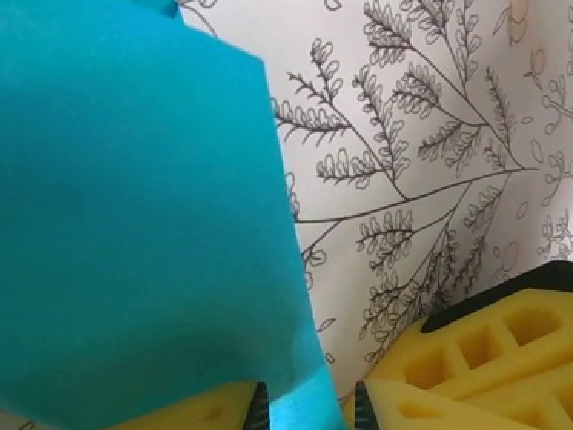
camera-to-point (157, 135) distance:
0.073 metres
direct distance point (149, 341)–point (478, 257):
0.104 metres
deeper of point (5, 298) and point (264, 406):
point (264, 406)
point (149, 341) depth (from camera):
0.079 metres
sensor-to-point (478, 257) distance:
0.158 metres
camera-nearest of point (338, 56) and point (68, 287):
point (68, 287)
